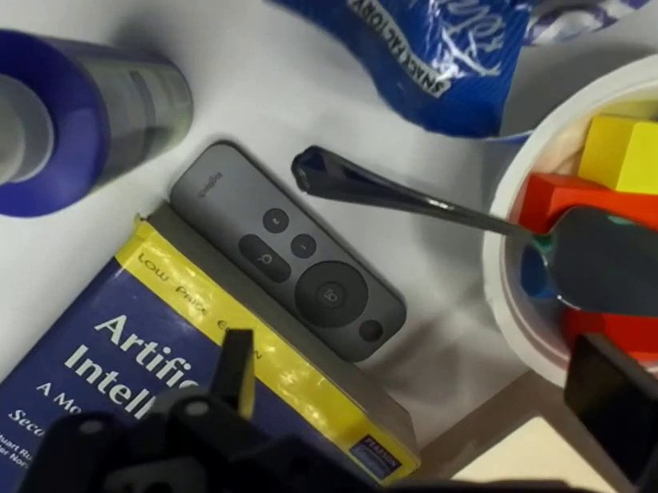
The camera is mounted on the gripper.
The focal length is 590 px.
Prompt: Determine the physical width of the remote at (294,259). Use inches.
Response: 1.8 inches

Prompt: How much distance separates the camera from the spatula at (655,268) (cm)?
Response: 25.9 centimetres

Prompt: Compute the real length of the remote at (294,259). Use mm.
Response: 139 millimetres

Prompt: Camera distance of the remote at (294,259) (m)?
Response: 0.306 metres

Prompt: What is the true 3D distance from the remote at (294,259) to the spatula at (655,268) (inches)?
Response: 6.5 inches

